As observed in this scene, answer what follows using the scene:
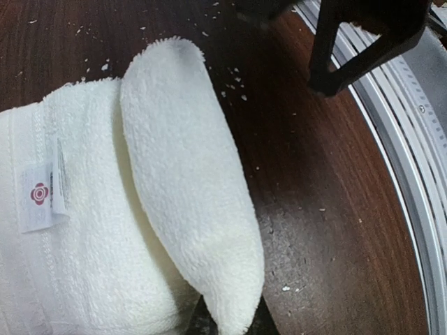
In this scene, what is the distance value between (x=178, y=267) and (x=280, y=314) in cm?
7.4

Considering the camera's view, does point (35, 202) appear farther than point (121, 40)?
No

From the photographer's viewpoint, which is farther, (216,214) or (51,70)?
(51,70)

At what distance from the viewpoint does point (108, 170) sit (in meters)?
0.082

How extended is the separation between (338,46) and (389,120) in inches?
3.56

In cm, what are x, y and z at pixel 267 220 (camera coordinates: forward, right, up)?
(12.3, 2.0, -2.5)

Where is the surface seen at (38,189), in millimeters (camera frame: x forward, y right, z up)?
(75, -78, -6)

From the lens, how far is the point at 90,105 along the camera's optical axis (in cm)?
8.7

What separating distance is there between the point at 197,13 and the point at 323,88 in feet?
0.388

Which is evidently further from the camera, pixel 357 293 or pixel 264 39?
pixel 264 39

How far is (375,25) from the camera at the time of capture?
0.100 m

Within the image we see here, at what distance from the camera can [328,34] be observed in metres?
0.114

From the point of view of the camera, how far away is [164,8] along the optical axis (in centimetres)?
15.0

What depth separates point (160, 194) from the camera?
0.240ft

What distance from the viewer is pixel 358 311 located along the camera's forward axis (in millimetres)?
122

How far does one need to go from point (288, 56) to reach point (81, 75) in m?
0.151

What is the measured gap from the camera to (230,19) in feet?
0.538
